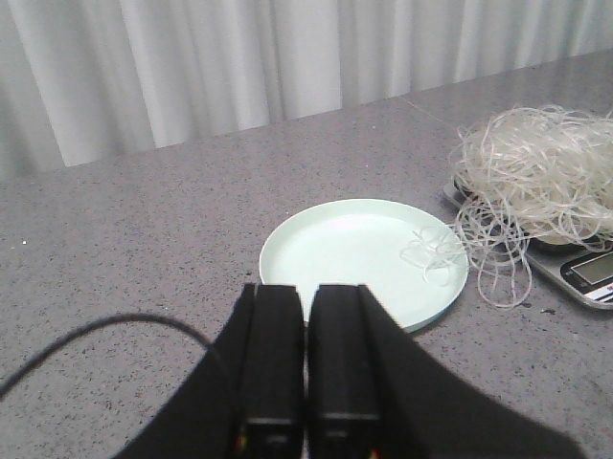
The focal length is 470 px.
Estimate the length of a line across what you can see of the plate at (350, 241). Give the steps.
Physical span ≈ 18.4 cm
Edges: (261, 250), (467, 273)
Span in the image = sqrt((467 - 261)^2 + (273 - 250)^2) = 207 px
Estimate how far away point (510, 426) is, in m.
0.064
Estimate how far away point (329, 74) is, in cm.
74.3
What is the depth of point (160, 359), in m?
0.366
